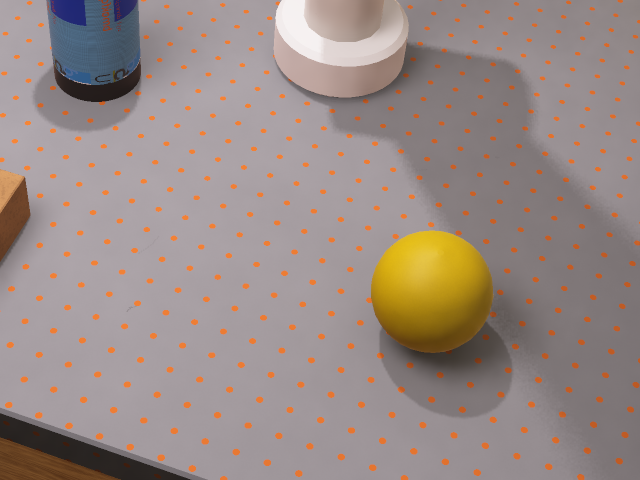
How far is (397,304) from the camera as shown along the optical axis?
2.251ft

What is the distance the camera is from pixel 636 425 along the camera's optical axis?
706 millimetres

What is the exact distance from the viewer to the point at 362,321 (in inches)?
29.01

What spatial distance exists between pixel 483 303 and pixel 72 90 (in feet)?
1.016

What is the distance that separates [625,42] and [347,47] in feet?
0.694

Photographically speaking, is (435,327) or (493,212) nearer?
(435,327)

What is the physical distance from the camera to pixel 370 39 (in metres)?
0.840

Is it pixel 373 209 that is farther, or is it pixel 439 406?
pixel 373 209

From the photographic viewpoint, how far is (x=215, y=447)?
0.677m

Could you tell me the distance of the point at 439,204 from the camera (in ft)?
2.622

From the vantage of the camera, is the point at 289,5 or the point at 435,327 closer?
the point at 435,327

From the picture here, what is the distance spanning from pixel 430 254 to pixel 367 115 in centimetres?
18.4

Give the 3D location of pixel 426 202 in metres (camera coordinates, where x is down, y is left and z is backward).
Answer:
(-0.023, -0.065, -0.799)

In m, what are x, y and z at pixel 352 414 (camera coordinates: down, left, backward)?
(0.093, -0.017, -0.696)

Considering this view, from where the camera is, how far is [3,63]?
2.791ft

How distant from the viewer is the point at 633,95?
876mm

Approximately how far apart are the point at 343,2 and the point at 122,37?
0.139 metres
